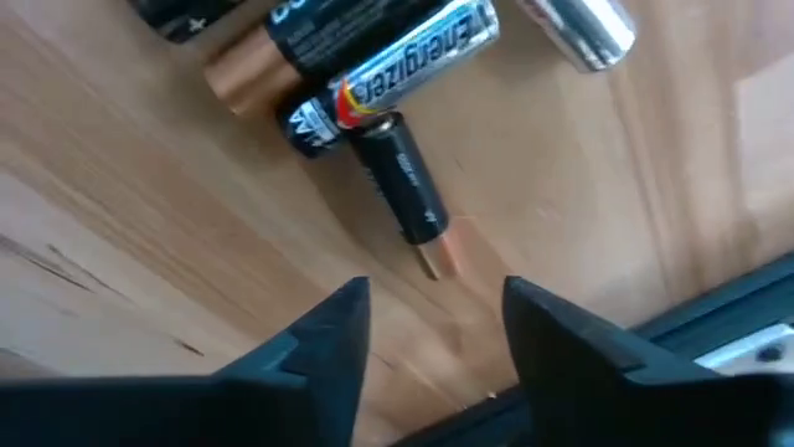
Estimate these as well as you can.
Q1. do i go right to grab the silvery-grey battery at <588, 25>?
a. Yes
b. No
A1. a

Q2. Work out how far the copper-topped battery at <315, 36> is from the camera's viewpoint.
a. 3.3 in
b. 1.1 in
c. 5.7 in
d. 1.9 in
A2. a

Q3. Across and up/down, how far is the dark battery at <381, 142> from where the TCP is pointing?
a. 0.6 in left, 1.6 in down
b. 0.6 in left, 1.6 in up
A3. b

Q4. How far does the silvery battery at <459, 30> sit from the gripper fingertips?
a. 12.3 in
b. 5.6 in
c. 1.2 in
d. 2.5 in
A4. d

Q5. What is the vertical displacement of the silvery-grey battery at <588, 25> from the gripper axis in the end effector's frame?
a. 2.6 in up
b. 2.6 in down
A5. a

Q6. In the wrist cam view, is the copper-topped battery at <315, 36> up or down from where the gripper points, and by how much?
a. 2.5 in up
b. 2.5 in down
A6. a

